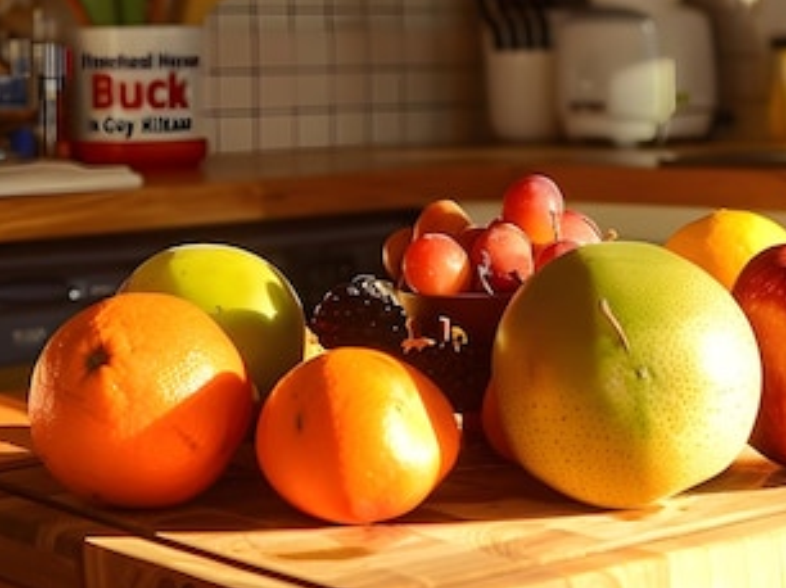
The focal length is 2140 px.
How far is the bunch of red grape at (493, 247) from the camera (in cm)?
115.2
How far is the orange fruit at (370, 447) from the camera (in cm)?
93.2
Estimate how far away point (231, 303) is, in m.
1.13
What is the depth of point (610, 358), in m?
0.94
